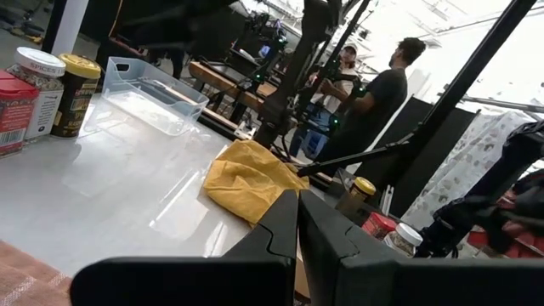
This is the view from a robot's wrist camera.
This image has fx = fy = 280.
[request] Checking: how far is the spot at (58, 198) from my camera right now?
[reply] 1 ft
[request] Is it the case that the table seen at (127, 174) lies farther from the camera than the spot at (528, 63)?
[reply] Nope
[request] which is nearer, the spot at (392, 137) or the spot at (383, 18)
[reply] The spot at (392, 137)
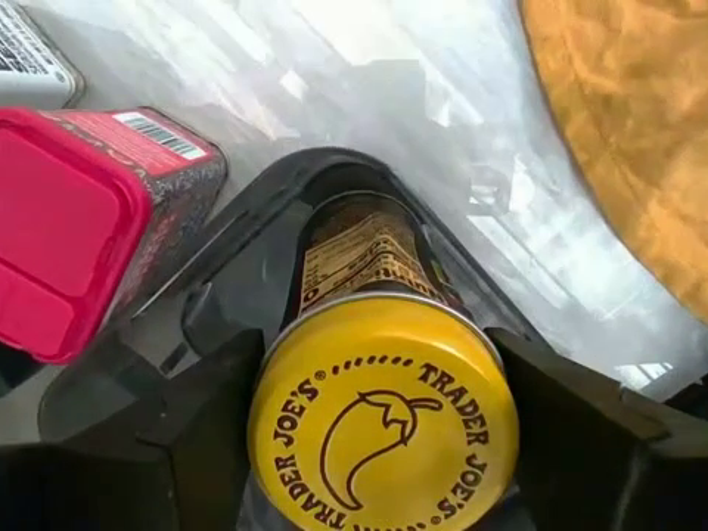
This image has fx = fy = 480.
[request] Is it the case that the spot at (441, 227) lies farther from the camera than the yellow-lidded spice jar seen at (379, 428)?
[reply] Yep
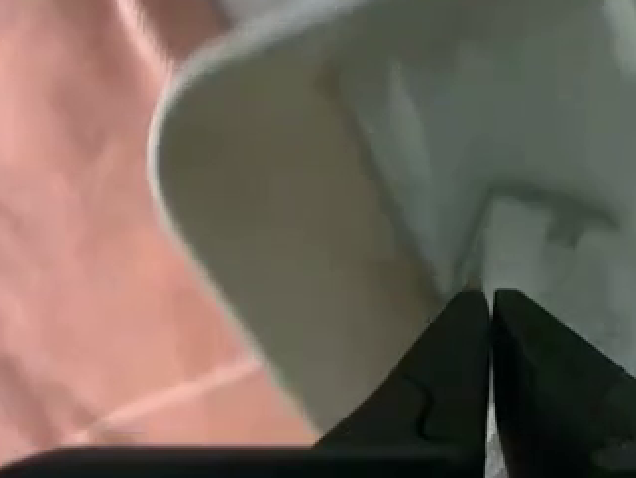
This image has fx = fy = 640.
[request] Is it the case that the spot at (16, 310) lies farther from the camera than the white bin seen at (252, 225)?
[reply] Yep
